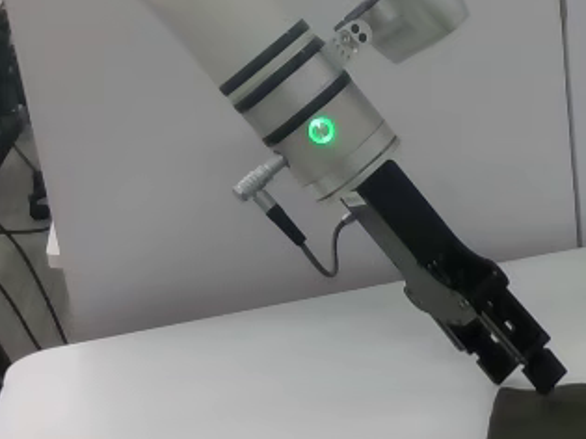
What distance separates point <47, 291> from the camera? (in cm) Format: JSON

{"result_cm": 201.8}

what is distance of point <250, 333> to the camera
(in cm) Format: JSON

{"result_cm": 80.2}

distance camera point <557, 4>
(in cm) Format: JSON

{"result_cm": 82.7}

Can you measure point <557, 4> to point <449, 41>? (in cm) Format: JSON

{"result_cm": 8.6}

